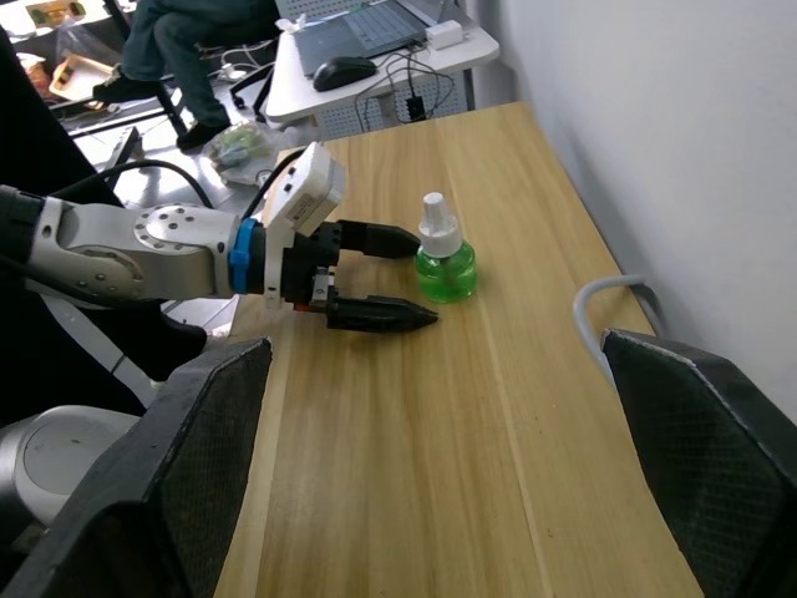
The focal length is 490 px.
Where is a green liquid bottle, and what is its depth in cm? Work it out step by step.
Location: (446, 258)
Edges: (439, 194), (449, 302)
Apparent size = √((449 - 439)² + (302 - 194)²) = 108 px
Real size ≈ 8.1 cm
Depth = focal length × real size / apparent size = 490 × 8.1 / 108 = 36.8 cm
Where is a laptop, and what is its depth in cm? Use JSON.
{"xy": [369, 31], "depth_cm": 86.0}
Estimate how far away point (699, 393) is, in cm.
7.2
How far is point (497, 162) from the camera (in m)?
0.485
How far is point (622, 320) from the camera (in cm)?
32.0
